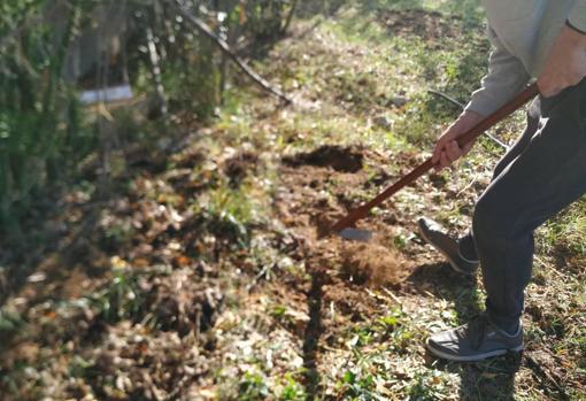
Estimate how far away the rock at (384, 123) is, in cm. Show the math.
Opposite edges: (373, 118), (393, 126)
Actual size ≈ 17.8 cm
Size in the image = √((393 - 373)² + (126 - 118)²) = 22 px
Focal length ≈ 500 px
Depth = focal length × actual size / size in the image = 500 × 17.8 / 22 = 404.5 cm
